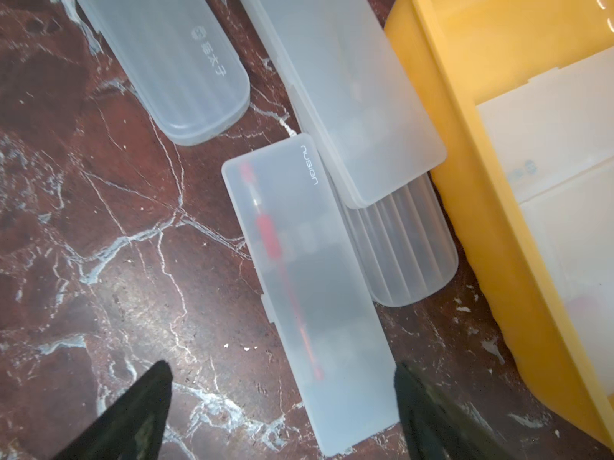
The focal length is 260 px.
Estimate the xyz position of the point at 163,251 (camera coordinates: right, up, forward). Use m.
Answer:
(-0.107, -0.015, 0.181)

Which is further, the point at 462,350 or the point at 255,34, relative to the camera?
the point at 462,350

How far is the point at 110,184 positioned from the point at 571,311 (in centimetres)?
35.0

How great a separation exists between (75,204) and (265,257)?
0.143m

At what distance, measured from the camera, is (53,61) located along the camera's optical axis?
17.2cm

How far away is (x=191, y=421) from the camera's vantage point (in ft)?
0.589

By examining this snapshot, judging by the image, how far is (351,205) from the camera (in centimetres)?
18.2

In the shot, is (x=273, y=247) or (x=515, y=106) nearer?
(x=273, y=247)

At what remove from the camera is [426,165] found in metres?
0.175

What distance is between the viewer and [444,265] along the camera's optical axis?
0.670 feet

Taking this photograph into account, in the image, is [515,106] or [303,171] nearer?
[303,171]

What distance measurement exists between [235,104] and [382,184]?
0.378 ft

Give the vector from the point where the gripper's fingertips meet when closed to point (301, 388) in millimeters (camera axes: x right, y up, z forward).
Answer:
(5, -49, 79)

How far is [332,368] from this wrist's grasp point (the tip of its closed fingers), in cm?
9.7

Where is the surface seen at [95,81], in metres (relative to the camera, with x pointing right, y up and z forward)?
(-0.159, 0.104, 0.178)

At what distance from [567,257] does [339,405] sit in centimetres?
19.8

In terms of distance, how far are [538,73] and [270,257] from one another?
281mm

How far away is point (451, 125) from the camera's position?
0.168 meters

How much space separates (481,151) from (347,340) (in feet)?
0.442

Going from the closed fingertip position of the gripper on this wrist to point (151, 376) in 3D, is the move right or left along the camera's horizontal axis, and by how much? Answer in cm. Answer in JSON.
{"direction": "left", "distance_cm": 4.2}

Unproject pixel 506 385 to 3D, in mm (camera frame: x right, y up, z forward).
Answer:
(162, -119, 231)

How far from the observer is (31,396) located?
0.522ft

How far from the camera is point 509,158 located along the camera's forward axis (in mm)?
210

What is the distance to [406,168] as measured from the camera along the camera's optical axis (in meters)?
0.173

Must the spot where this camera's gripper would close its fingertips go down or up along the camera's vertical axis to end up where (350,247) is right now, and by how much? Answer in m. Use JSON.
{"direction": "up", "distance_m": 0.038}
